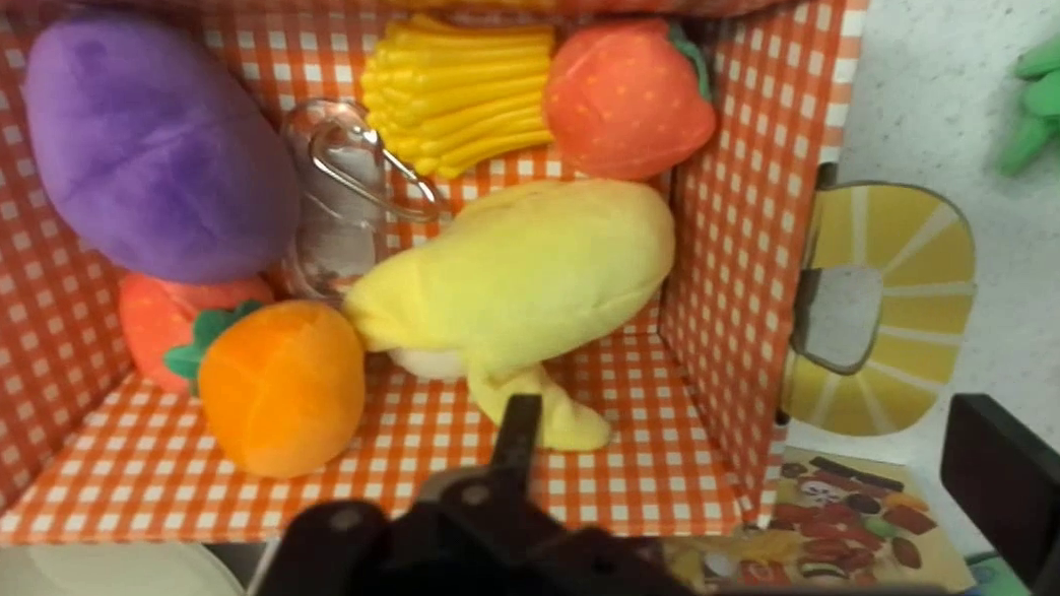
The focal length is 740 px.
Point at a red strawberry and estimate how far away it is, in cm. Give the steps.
Location: (625, 100)
Endpoints: (592, 24), (655, 176)
Span in the image = √((655 - 592)² + (176 - 24)²) = 165 px
Actual span ≈ 5.0 cm
Depth = focal length × actual span / span in the image = 740 × 5.0 / 165 = 22.4 cm
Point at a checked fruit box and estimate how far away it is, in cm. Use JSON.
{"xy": [753, 215], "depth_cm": 22.7}
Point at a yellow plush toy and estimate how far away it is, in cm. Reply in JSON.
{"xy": [526, 269], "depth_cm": 24.2}
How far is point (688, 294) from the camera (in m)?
0.285
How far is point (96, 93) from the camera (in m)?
0.205
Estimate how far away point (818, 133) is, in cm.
18.9
